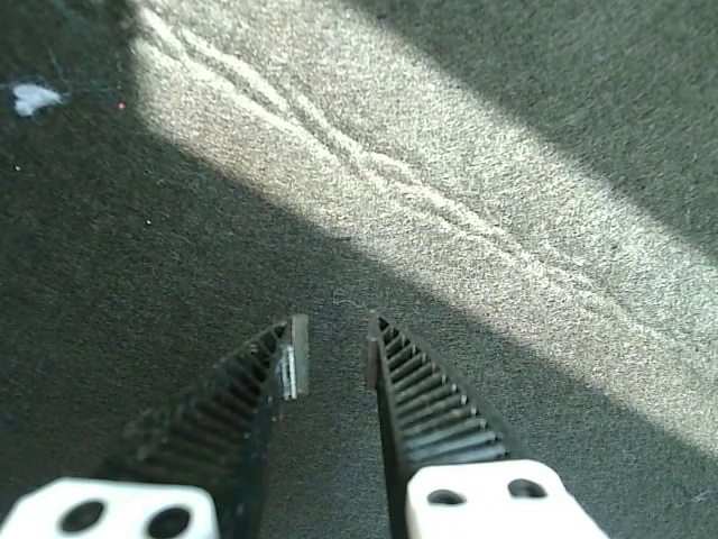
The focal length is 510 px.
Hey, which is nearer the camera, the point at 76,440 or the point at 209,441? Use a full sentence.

Between the point at 76,440 and the point at 209,441, the lens is nearest to the point at 209,441.

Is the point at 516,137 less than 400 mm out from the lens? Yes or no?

yes

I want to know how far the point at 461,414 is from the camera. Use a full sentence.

Measured from the camera, the point at 461,414 is 94 mm away.

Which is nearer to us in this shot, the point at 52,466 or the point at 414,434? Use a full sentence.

Between the point at 52,466 and the point at 414,434, the one that comes first in depth is the point at 414,434.

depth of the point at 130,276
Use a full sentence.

The point at 130,276 has a depth from the camera of 191 mm.

